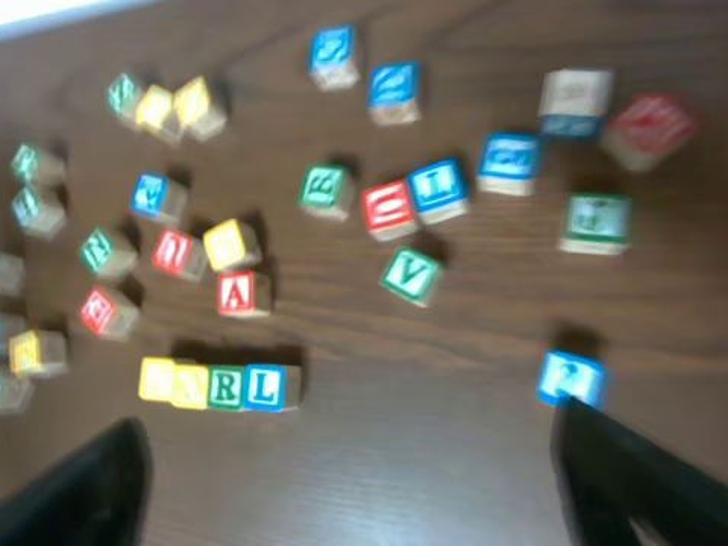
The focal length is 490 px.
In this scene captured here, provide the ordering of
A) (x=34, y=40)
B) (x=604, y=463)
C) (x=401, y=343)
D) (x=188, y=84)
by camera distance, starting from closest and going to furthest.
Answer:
(x=604, y=463), (x=401, y=343), (x=188, y=84), (x=34, y=40)

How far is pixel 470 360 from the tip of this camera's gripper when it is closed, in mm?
250

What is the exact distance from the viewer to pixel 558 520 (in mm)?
301

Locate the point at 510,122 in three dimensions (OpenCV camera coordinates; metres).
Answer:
(0.103, -0.107, 0.353)

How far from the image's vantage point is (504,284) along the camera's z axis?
335 millimetres

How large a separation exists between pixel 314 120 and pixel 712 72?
0.894 feet

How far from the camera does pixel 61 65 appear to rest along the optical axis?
19.78 inches

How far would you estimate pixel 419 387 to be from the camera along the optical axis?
338mm

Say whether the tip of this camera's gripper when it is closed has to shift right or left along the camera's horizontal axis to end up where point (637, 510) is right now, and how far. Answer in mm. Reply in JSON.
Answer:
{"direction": "right", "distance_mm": 47}

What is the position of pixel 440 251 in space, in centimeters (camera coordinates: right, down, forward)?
(5.3, -1.6, 35.1)

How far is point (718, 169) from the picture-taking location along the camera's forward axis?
311 mm

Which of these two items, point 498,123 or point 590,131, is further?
point 498,123

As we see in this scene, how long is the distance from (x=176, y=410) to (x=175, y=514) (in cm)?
7.9

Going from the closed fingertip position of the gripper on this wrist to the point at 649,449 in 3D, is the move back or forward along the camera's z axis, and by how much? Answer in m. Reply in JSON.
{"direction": "back", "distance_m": 0.021}

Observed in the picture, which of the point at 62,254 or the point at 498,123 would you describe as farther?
the point at 62,254

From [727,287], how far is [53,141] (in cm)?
58.1

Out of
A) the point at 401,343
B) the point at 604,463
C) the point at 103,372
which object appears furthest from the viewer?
the point at 103,372

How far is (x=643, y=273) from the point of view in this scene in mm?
312

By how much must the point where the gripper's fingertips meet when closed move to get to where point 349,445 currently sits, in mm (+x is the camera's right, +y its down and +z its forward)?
(-5, 86, 250)

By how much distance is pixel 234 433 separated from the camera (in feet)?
1.217

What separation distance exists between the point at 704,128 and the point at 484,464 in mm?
253

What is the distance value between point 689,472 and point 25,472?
0.518 metres

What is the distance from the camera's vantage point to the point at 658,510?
0.069 m

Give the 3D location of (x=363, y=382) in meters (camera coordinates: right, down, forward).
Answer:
(-0.001, 0.078, 0.349)

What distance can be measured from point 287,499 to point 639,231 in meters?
0.297

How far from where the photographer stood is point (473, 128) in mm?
360

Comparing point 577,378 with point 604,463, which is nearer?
point 604,463
